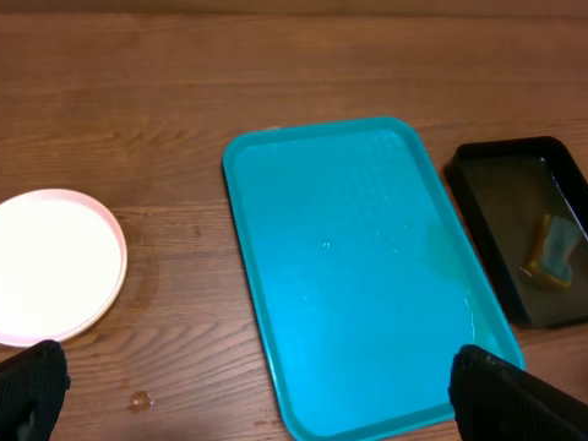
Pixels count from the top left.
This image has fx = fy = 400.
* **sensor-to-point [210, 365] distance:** 17 inches
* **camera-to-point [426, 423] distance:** 18 inches
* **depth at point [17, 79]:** 22 inches
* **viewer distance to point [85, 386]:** 16 inches
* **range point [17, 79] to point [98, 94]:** 5 inches
